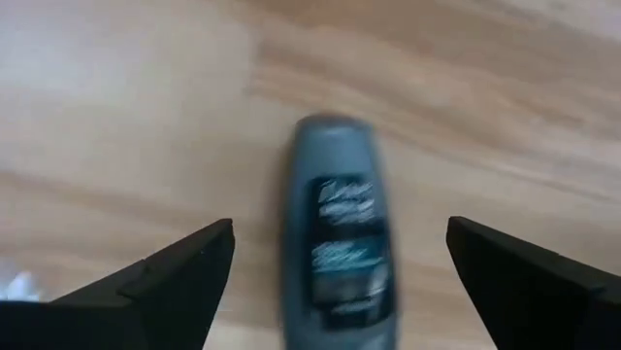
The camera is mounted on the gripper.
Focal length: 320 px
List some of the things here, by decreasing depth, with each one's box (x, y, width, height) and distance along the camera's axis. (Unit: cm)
1. clear plastic object: [0, 261, 41, 40]; 13.0 cm
2. dark gray bottle: [281, 116, 117, 234]; 12.5 cm

